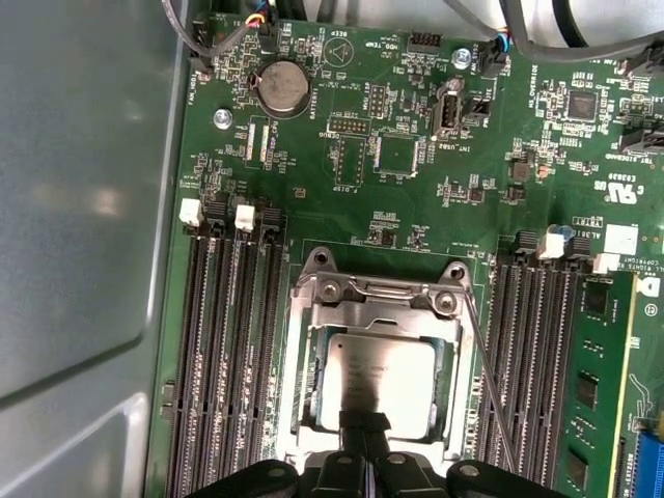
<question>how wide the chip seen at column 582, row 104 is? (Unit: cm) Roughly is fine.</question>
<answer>about 1 cm</answer>
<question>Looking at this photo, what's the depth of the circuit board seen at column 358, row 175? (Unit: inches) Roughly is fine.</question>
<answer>about 7 in</answer>
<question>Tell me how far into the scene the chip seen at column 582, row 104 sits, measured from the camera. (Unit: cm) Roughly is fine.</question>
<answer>about 17 cm</answer>
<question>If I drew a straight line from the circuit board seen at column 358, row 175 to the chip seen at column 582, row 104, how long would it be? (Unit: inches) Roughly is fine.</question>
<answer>about 4 in</answer>
